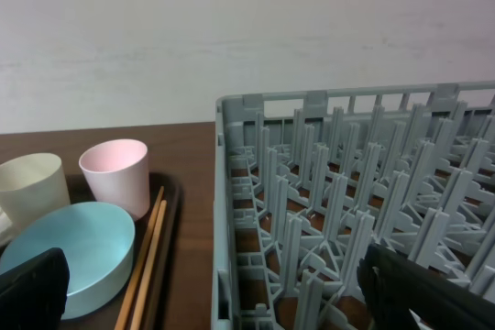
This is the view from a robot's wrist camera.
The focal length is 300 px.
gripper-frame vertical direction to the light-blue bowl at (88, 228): Down.
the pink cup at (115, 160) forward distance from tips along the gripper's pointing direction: 27.1 cm.
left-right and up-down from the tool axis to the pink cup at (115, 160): Left by 12.1 cm and down by 8.2 cm.
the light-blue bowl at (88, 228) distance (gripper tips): 27.8 cm.
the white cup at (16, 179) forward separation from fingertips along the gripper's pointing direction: 23.2 cm.
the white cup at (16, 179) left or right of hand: Left.
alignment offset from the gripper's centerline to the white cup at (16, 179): Left by 22.5 cm and down by 8.8 cm.
